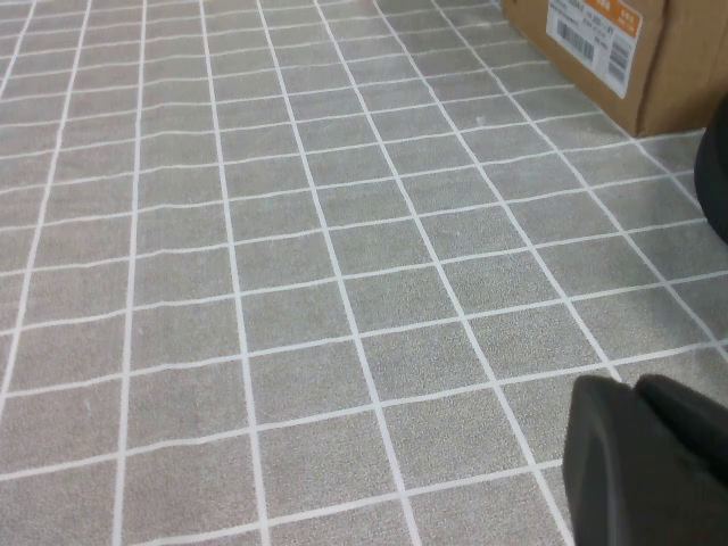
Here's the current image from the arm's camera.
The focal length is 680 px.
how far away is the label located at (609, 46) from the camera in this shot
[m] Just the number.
0.407
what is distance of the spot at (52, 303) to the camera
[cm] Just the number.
32.1
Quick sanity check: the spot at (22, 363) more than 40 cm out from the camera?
no
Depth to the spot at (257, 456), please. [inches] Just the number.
10.0
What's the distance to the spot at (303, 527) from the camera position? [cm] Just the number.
23.2
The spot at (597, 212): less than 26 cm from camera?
no
